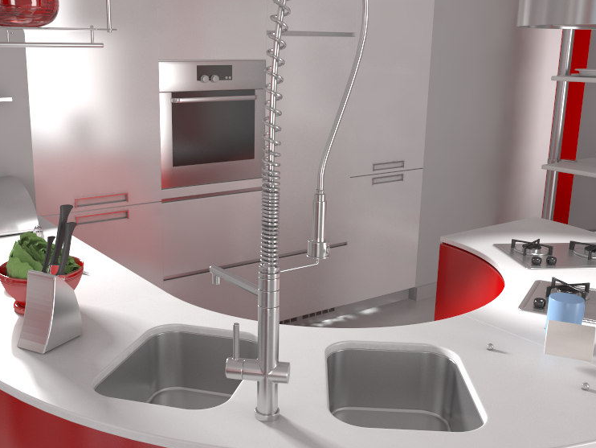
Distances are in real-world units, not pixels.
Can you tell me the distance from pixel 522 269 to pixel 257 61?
5.76 ft

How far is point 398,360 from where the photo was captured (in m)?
1.79

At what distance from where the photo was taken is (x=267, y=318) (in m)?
1.34

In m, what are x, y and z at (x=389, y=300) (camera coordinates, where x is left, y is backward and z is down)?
(-0.58, -4.58, 0.49)

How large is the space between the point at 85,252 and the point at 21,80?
0.88m

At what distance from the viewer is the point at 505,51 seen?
15.4ft

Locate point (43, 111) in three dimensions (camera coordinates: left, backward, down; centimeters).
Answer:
(106, -292, -47)

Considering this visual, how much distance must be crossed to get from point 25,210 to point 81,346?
1167mm

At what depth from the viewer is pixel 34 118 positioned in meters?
2.91

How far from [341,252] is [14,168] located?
195 cm

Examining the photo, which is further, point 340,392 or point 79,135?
point 79,135

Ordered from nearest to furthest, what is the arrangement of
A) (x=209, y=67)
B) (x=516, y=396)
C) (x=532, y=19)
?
1. (x=516, y=396)
2. (x=532, y=19)
3. (x=209, y=67)

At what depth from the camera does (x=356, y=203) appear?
13.6 feet

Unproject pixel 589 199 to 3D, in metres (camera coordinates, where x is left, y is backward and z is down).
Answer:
(-1.87, -4.70, -0.16)

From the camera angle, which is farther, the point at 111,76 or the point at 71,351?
the point at 111,76

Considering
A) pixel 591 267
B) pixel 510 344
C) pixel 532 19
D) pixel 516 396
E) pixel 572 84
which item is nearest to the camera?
pixel 516 396

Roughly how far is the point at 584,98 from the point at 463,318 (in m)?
3.19

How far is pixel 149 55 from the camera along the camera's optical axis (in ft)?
10.4

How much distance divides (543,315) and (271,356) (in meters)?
0.96

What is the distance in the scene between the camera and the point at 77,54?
117 inches

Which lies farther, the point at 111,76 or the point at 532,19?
the point at 111,76

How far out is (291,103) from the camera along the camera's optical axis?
146 inches

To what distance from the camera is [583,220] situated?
4.76 metres
